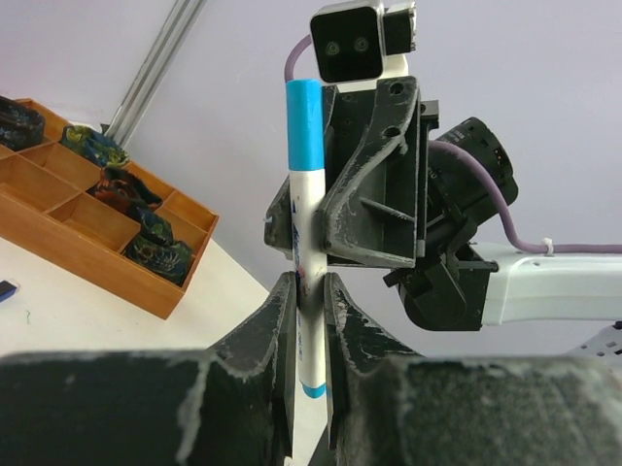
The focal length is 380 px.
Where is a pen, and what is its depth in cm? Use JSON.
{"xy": [305, 125], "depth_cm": 13.4}
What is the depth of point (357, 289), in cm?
71.2
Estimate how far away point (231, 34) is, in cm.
72.2
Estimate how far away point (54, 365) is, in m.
0.033
